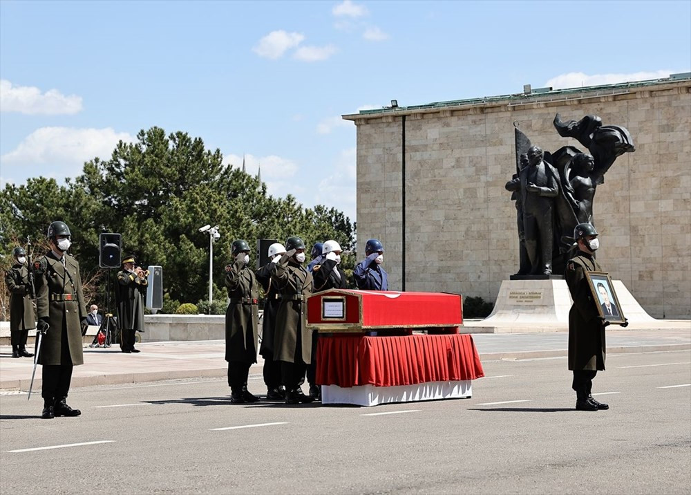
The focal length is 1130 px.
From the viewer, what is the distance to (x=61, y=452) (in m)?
9.55

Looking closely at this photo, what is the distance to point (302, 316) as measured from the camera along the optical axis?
46.3 feet

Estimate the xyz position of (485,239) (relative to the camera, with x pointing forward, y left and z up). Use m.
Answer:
(57.53, -7.13, 0.40)

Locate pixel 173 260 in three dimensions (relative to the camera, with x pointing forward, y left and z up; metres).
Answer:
(67.88, 10.32, -0.77)

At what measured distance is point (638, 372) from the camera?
19.0 meters

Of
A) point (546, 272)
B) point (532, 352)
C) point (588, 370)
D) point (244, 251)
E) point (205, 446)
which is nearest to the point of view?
point (205, 446)

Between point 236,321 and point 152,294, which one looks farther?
point 152,294

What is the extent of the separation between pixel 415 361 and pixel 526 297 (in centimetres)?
2624

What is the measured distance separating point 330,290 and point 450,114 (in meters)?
46.6

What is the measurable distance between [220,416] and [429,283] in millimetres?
46532

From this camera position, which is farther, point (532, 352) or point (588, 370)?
point (532, 352)

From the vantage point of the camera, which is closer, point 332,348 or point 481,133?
point 332,348

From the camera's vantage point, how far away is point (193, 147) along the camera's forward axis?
75750 mm

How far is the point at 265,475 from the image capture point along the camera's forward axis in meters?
8.17

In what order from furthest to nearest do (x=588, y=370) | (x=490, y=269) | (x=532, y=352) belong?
1. (x=490, y=269)
2. (x=532, y=352)
3. (x=588, y=370)

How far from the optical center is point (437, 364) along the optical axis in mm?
14000

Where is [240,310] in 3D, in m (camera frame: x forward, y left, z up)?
(14.64, 1.36, -0.82)

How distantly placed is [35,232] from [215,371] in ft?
183

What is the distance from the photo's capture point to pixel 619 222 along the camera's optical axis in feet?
178

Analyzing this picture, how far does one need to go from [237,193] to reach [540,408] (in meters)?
63.0

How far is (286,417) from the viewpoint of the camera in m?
12.2

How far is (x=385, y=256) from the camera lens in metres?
59.8

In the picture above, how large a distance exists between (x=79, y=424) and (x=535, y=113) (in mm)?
47741
